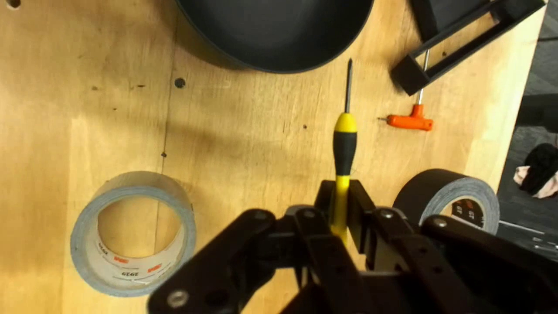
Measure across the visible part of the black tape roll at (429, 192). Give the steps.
Actual span ≈ 12.8 cm
Edge pixels: (399, 192), (499, 205)
Span in the image = √((499 − 399)² + (205 − 192)²) = 101 px
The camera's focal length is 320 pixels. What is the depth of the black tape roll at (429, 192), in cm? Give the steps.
Distance from the camera = focal length × actual span ÷ span in the image = 320 × 12.8 ÷ 101 = 40.6 cm
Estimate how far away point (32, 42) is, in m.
0.255
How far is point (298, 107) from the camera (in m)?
0.340
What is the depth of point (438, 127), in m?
0.406
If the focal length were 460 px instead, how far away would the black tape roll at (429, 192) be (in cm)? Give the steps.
Distance from the camera = focal length × actual span ÷ span in the image = 460 × 12.8 ÷ 101 = 58.3 cm
